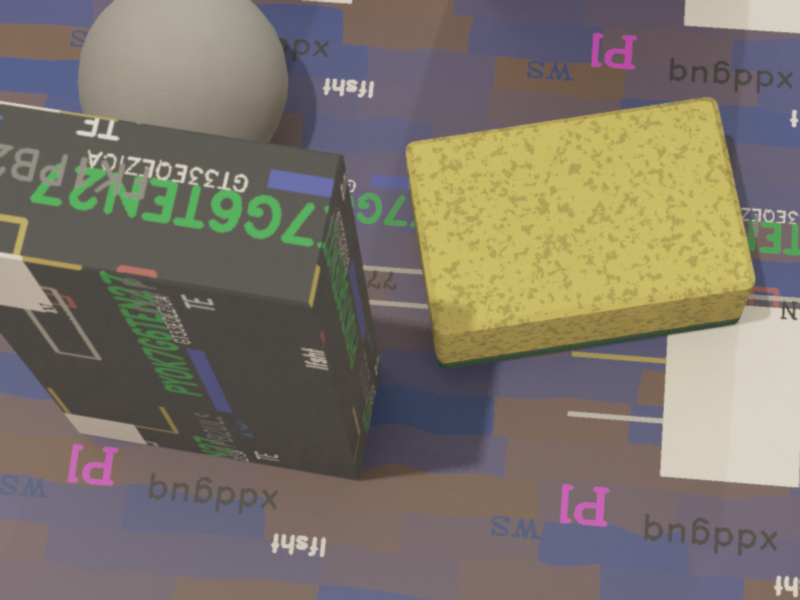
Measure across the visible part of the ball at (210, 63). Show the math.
Physical size ≈ 6.4 cm
Edges: (84, 44), (287, 76)
Apparent size = √((287 - 84)² + (76 - 44)²) = 206 px
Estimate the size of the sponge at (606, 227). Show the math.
Physical size ≈ 9.9 cm
Edges: (420, 256), (739, 208)
Apparent size = √((739 - 420)² + (256 - 208)²) = 323 px
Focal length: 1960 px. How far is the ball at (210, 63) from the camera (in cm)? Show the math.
Depth = focal length · physical size / apparent size = 1960 · 6.4 / 206 = 60.9 cm
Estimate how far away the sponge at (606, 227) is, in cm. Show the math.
Depth = focal length · physical size / apparent size = 1960 · 9.9 / 323 = 60.1 cm
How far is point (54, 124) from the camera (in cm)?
46.5
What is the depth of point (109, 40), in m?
0.603
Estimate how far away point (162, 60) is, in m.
0.595
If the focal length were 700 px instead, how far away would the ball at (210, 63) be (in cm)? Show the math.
Depth = focal length · physical size / apparent size = 700 · 6.4 / 206 = 21.7 cm
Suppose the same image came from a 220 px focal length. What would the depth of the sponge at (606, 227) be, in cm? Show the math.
Depth = focal length · physical size / apparent size = 220 · 9.9 / 323 = 6.7 cm
